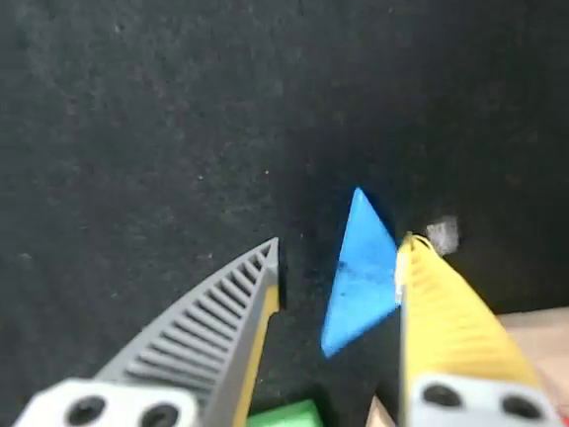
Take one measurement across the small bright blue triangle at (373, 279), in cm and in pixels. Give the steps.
Physical size ≈ 1.6 cm
Edge pixels: (336, 271), (394, 284)
Size in pixels = √((394 - 336)² + (284 - 271)²) = 59 px
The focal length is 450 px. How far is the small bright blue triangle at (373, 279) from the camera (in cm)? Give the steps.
Depth = focal length · physical size / size in pixels = 450 · 1.6 / 59 = 12.2 cm
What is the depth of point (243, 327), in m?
0.095
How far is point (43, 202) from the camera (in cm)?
12.5
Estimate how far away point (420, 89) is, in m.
0.113
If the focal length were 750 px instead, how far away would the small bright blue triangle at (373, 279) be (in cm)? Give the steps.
Depth = focal length · physical size / size in pixels = 750 · 1.6 / 59 = 20.3 cm
